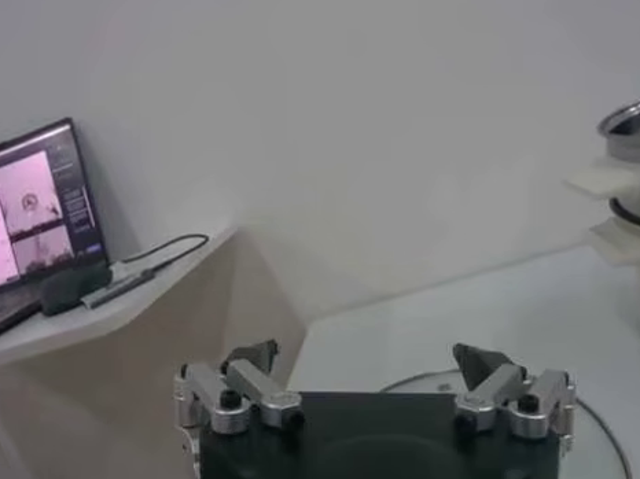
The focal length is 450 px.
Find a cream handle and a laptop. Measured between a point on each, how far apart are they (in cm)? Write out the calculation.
Cream handle: at (624, 249), depth ≈ 37.8 cm
Laptop: at (0, 207), depth ≈ 75.4 cm
Difference across the image ≈ 82.2 cm
Depth difference = 75.4 - 37.8 = 37.6 cm
Straight-line distance = sqrt(difference across the image^2 + depth difference^2) = sqrt(82.2^2 + 37.6^2) = 90.4 cm
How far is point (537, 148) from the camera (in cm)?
66.7
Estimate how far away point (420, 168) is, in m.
0.70
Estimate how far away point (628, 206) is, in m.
0.39
